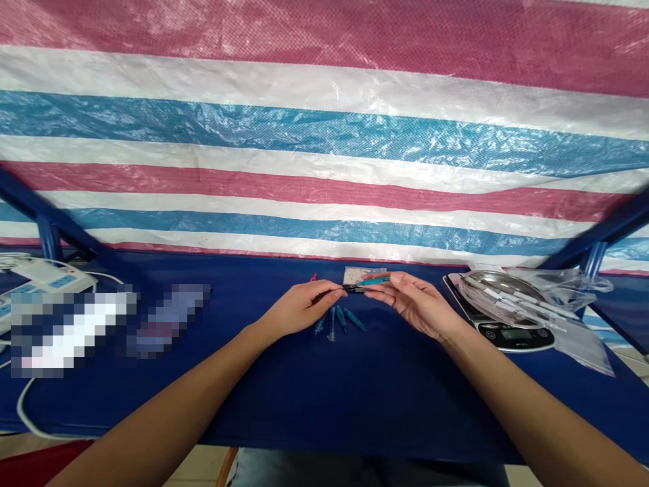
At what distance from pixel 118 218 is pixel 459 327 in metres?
0.748

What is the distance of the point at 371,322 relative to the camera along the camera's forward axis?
0.388 m

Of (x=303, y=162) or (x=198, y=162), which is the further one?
(x=198, y=162)

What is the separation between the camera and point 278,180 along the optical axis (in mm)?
416

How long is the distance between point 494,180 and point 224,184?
49.7 centimetres

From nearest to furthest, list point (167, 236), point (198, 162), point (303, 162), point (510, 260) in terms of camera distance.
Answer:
point (303, 162) → point (198, 162) → point (510, 260) → point (167, 236)

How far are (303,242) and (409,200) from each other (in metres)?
0.281

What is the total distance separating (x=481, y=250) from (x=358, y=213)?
0.309 m

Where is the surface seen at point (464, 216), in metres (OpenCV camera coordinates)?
(0.304, -0.077, 0.435)

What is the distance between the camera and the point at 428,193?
36.8 centimetres

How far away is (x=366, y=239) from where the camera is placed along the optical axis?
511mm

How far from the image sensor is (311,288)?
35.5cm

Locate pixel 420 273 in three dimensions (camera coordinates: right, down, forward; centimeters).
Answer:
(25.6, 10.6, 54.6)

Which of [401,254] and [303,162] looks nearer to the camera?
[303,162]

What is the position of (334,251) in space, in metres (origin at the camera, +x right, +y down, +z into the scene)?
(0.028, 0.027, 0.530)

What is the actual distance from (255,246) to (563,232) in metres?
0.686

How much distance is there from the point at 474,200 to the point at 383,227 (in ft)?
0.619

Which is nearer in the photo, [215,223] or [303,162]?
[303,162]

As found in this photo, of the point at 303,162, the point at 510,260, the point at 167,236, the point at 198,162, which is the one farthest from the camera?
the point at 167,236

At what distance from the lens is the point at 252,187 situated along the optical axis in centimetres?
44.7

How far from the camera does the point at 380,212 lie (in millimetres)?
455

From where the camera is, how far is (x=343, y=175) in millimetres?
373

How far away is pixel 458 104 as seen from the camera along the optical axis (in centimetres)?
27.9
